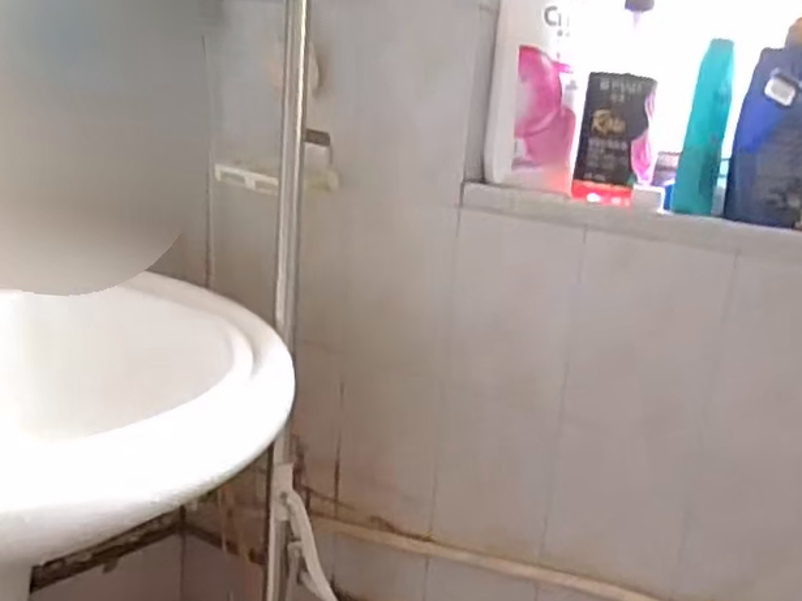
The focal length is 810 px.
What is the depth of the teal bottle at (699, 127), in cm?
76.5
